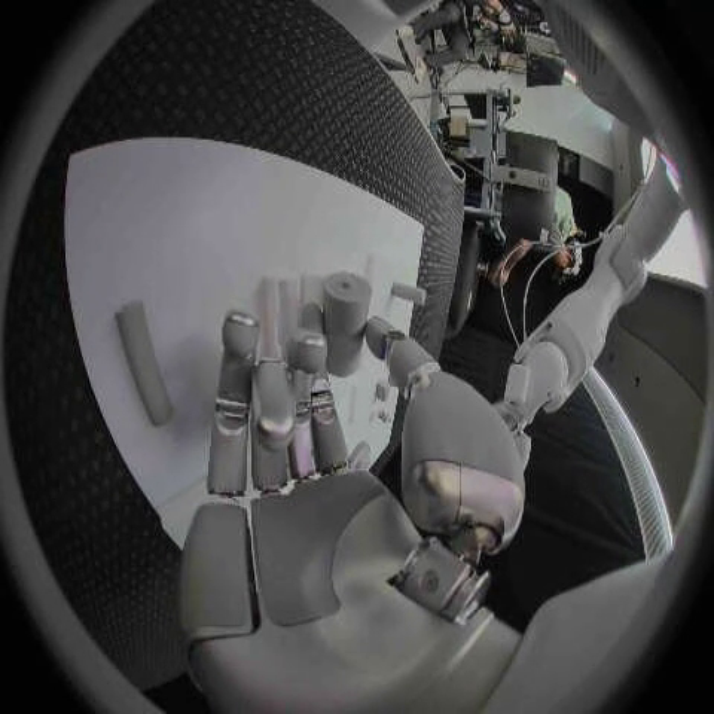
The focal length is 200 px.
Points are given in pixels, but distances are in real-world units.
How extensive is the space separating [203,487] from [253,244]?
0.465 ft

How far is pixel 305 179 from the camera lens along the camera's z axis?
117 millimetres

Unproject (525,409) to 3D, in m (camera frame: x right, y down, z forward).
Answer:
(0.264, 0.065, 0.231)

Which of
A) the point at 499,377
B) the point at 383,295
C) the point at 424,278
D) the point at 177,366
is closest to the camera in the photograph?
the point at 177,366

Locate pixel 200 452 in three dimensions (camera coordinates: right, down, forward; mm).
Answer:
(-103, 52, 106)

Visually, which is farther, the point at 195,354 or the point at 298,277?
the point at 298,277

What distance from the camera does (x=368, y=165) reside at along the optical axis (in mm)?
162

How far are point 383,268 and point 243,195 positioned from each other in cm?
16.6

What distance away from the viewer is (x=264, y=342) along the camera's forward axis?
0.426 feet

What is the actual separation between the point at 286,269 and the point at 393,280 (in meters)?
0.161

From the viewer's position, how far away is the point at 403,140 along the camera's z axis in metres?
0.194

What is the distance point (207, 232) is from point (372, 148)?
0.557 ft

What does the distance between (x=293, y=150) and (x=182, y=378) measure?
0.444 ft

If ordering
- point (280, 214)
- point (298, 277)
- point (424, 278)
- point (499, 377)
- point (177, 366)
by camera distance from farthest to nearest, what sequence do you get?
point (499, 377) → point (424, 278) → point (298, 277) → point (280, 214) → point (177, 366)

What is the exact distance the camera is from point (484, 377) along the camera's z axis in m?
1.657

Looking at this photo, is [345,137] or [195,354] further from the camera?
[345,137]

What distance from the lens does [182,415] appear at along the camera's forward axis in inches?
3.65

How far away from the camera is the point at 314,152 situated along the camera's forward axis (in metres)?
0.117

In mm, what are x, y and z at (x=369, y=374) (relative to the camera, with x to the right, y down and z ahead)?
(24, 19, 265)

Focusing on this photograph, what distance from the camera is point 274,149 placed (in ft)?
0.311

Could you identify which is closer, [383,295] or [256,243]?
[256,243]

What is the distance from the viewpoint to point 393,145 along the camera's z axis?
18.1 cm

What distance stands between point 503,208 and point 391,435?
3.747 ft
